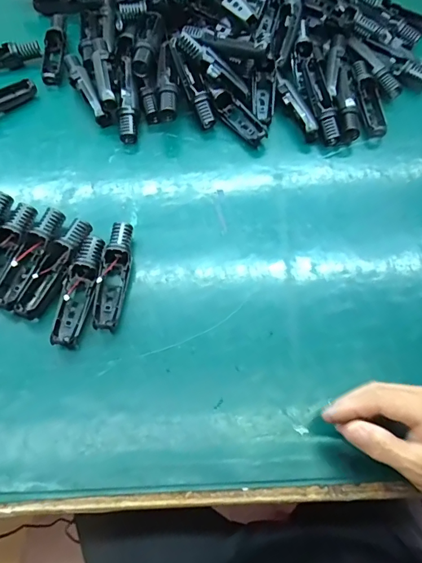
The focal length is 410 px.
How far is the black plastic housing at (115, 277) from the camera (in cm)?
45.0
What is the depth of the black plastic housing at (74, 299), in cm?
44.1
